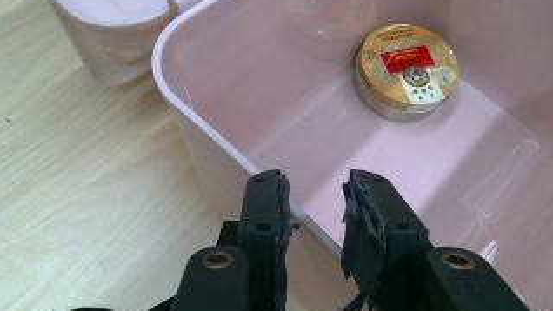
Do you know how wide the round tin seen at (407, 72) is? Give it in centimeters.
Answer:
7.0 centimeters
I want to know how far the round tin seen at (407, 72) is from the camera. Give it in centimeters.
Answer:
25.7 centimeters
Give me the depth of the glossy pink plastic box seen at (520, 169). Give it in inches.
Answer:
10.3 inches
